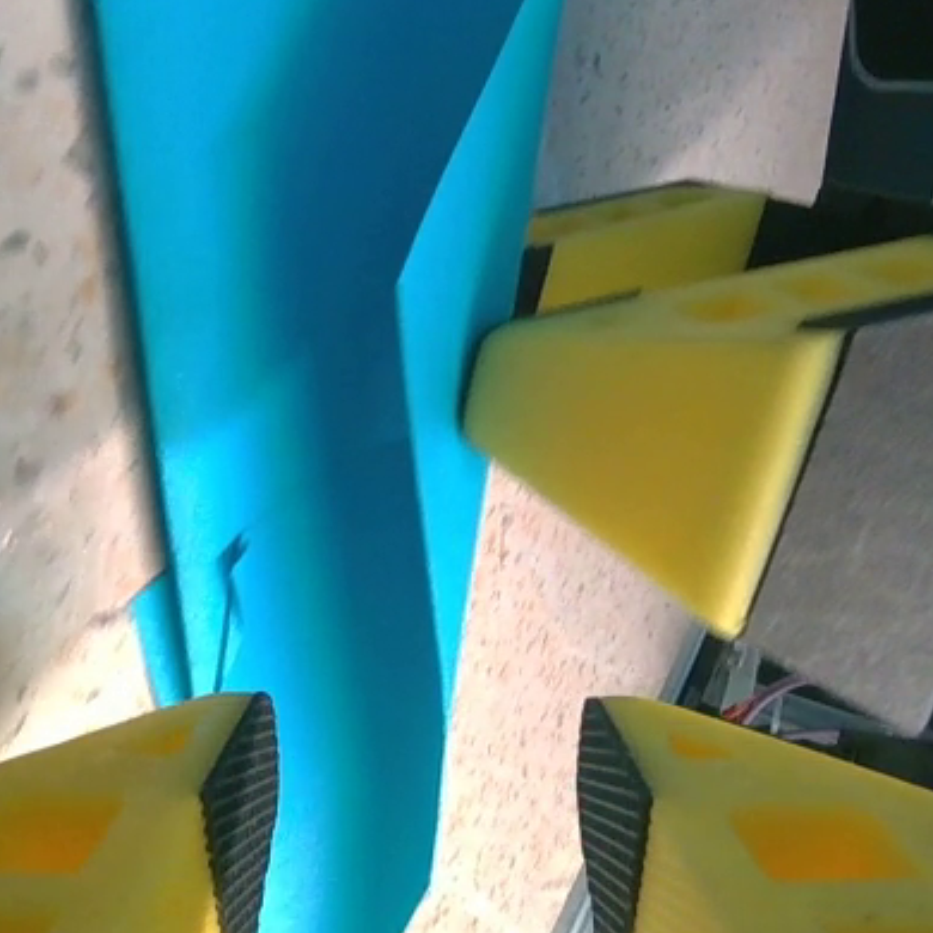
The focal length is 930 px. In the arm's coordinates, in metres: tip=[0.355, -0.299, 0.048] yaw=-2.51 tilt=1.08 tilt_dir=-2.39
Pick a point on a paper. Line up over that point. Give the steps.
Paper: at (295, 185)
Going straight down, the gripper lands at: (156, 636)
Gap right in the image ~ 0.022 m
Gap up in the image ~ 0.049 m
Image right, in the arm's axes = (cos(yaw), sin(yaw)) = (cos(-2.51), sin(-2.51)) = (-0.807, -0.590)
Image up, in the arm's axes = (-sin(yaw), cos(yaw)) = (0.590, -0.807)
Move = gap right * image right + gap up * image up = 0.022 * (-0.807, -0.590) + 0.049 * (0.590, -0.807) = (0.011, -0.053) m
Goal = tip + move = (0.355, -0.299) + (0.011, -0.053) = (0.366, -0.352) m
Length of the move = sqrt(0.011**2 + (-0.053)**2) = 0.054 m
Lined up to begin with (within 0.02 m)? 0.054 >= 0.02, so no
